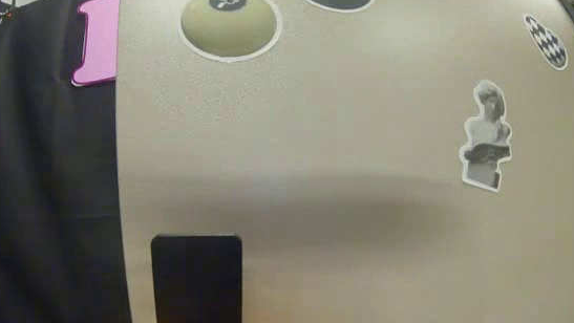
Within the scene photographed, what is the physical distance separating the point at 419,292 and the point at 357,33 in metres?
0.144

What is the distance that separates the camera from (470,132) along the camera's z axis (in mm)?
159

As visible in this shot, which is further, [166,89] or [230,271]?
[166,89]

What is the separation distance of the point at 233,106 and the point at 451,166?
11.1cm

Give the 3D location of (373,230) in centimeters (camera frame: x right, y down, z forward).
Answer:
(4.0, 3.3, 14.6)

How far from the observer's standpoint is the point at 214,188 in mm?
140

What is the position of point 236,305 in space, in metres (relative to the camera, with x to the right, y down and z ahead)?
(-0.015, 0.053, 0.099)

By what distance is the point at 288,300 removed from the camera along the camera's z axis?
0.140 metres

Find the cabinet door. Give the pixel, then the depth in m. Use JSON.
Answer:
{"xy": [370, 182], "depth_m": 0.148}

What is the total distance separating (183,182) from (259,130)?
4.2 centimetres

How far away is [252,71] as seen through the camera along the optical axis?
5.83 inches

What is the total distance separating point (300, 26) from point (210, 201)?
4.10 inches

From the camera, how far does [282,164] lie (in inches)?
5.70

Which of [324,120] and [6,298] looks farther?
[6,298]

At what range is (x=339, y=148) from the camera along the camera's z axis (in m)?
0.148

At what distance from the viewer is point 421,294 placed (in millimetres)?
146

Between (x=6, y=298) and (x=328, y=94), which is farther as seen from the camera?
(x=6, y=298)

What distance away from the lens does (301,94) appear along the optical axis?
0.489 ft
